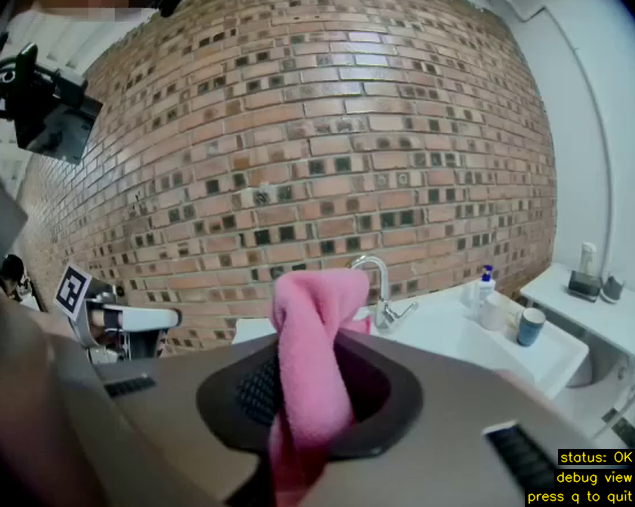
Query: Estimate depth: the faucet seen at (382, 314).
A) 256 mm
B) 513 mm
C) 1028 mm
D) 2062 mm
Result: B
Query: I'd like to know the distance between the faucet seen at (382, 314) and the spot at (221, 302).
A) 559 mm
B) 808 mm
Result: A
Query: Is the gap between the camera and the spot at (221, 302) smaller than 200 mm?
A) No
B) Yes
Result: A
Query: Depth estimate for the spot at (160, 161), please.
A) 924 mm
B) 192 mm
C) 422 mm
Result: C
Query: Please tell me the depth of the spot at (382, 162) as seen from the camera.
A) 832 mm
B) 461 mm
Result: B
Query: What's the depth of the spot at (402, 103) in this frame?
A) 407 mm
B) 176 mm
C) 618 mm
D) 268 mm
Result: A
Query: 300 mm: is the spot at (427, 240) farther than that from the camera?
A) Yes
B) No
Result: A
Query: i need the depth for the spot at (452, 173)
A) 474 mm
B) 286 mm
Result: A
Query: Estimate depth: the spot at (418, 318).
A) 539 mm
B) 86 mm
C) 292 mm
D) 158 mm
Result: A
